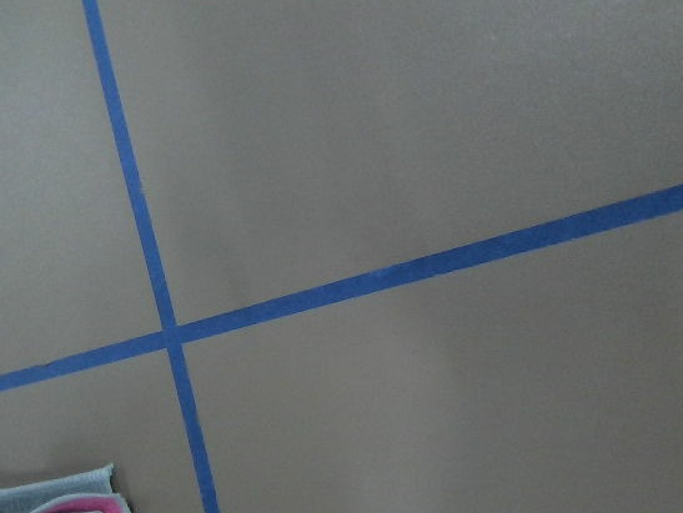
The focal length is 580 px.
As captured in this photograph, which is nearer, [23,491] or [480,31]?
[480,31]

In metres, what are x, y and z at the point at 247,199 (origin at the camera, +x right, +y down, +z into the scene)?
(-0.049, -0.030, 0.301)

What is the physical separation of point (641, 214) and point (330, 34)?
0.165 metres

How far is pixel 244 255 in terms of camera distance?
30.2 cm

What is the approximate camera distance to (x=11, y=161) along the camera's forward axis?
0.360 metres

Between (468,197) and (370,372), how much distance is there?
95 millimetres

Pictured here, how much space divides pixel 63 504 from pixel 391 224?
0.840 ft

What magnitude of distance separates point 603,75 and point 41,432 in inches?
14.34

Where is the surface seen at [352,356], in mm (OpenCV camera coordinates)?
(6, 49, 281)

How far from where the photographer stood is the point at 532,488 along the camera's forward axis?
9.94 inches

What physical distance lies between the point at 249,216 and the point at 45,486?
0.701 ft

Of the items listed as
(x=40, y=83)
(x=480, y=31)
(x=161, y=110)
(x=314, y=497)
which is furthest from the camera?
(x=40, y=83)

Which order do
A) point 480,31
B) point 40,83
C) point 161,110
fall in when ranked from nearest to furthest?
point 480,31, point 161,110, point 40,83

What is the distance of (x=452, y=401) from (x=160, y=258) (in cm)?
17.5

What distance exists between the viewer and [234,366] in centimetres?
30.4

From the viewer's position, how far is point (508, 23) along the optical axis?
254mm

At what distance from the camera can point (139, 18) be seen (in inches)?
12.78

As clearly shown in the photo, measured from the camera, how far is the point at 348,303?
282 mm

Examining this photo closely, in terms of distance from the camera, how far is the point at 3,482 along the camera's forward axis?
36.5 cm

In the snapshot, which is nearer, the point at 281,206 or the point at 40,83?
the point at 281,206

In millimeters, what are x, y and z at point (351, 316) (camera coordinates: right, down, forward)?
(5, 29, 281)

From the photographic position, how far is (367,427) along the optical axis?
27.9 centimetres

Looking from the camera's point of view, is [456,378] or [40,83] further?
[40,83]
